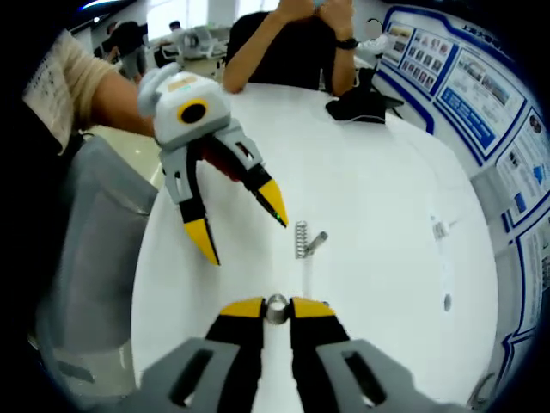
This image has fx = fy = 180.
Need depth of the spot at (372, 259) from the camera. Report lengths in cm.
25.8 cm
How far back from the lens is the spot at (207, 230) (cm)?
15.8 cm
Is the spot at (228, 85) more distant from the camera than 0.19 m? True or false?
true
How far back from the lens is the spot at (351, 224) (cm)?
28.2 cm
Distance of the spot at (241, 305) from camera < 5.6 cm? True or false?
false
